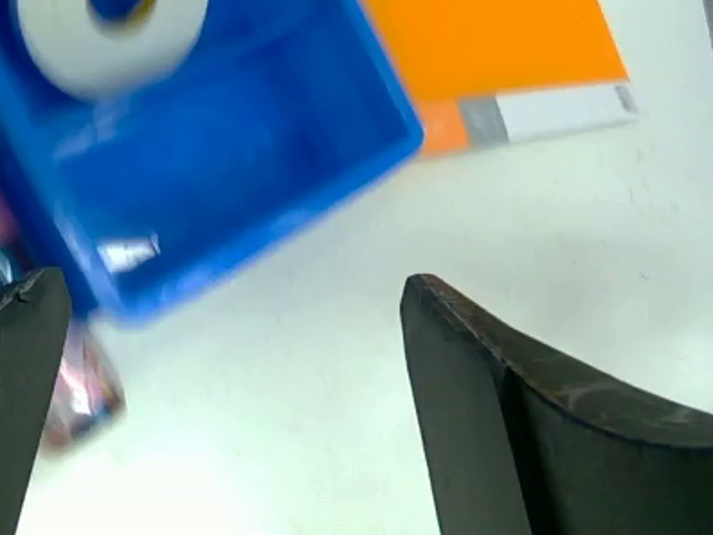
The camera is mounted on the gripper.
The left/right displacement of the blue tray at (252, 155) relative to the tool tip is 0.2 centimetres right.
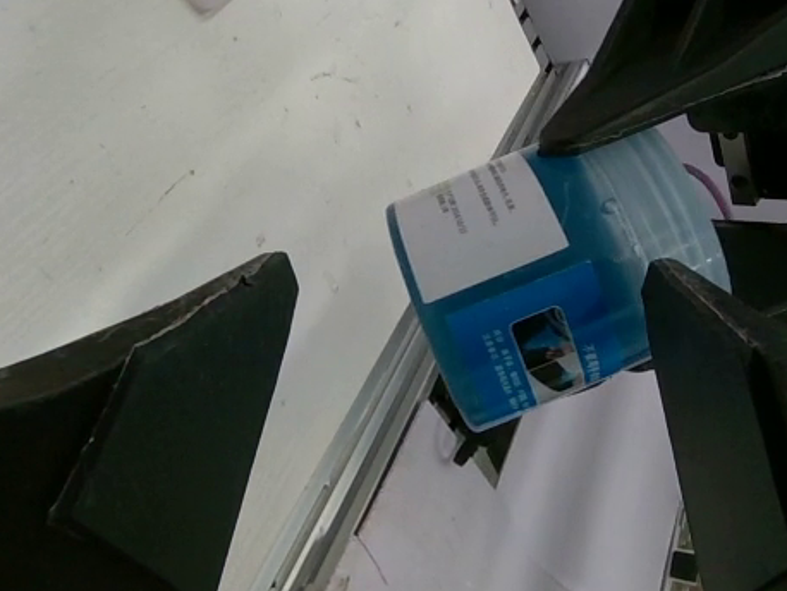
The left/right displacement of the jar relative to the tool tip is 1.4 centimetres right.
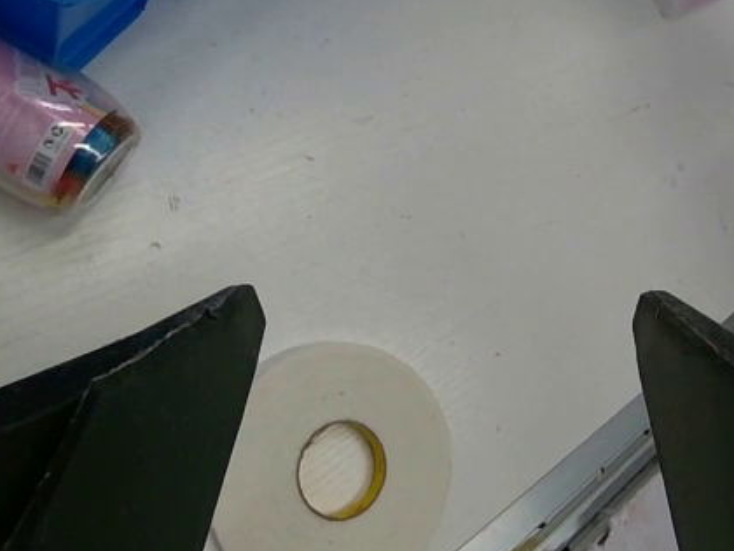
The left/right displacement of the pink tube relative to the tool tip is 14.7 centimetres left.
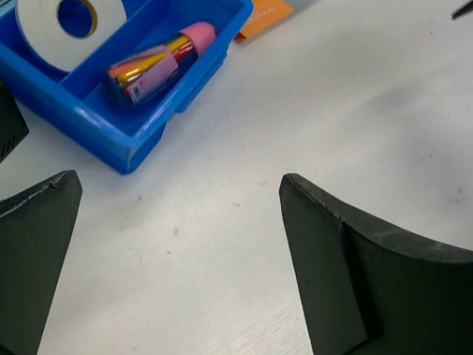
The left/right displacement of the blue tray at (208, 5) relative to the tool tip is 2.1 centimetres right.
